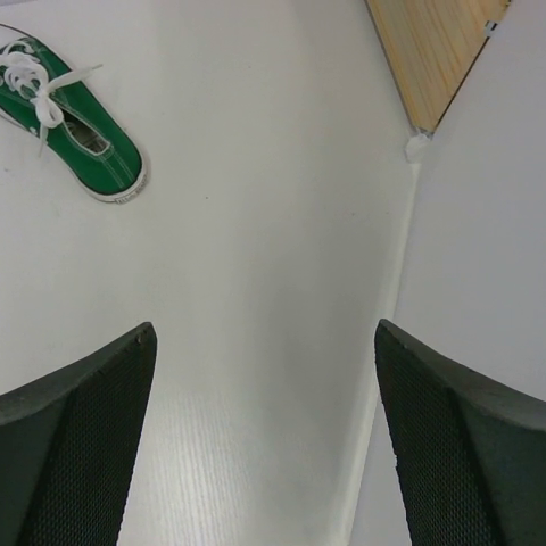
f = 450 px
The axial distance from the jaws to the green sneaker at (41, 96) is 291 millimeters.
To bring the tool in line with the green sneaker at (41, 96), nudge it left.
